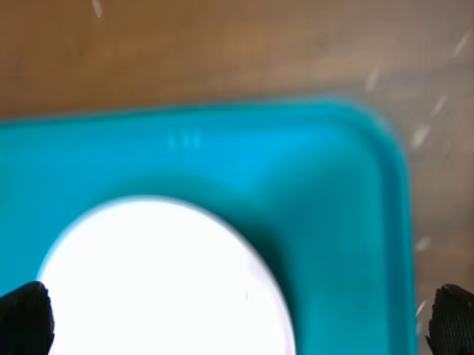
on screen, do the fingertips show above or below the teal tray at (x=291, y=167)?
below
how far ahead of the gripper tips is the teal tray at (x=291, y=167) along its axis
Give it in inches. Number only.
6.3
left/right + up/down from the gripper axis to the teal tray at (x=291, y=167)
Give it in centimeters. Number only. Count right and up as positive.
(+3.2, -4.0)
